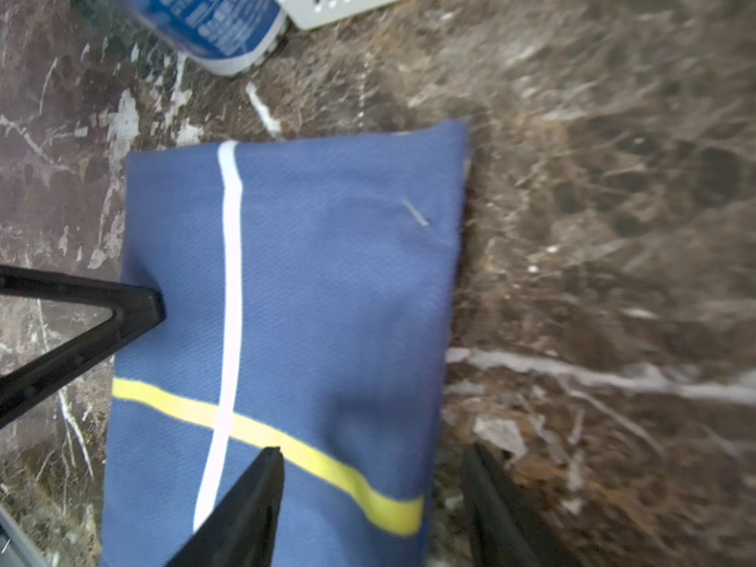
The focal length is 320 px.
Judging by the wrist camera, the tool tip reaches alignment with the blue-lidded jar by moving up.
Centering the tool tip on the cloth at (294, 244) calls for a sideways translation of 28 millimetres to the left.
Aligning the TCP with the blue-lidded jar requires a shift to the left.
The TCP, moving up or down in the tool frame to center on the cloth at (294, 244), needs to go 47 millimetres up.
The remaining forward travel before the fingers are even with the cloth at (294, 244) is 50 millimetres.
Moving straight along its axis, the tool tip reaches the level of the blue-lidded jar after 89 millimetres.
